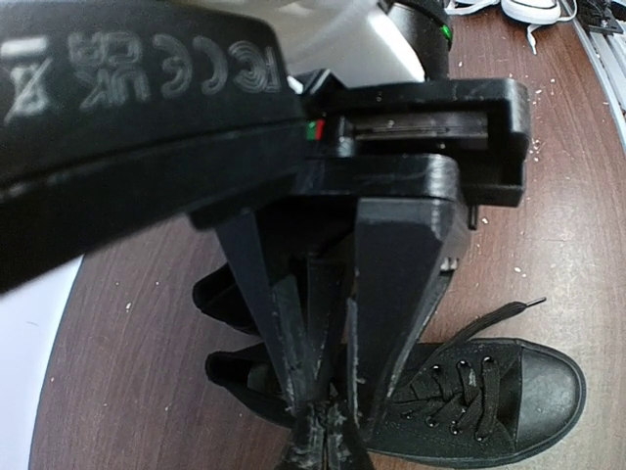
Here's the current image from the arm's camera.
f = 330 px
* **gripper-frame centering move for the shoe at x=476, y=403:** 0.089 m right, 0.065 m down
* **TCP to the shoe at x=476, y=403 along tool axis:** 0.048 m
